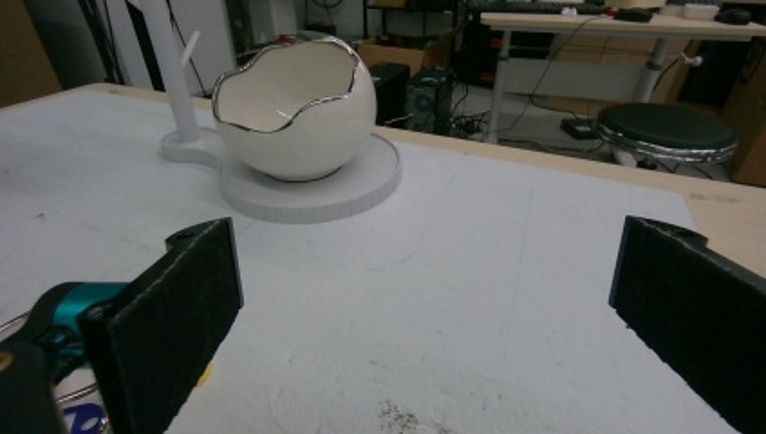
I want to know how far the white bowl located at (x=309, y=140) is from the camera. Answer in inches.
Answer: 11.3
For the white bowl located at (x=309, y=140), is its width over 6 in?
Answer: no
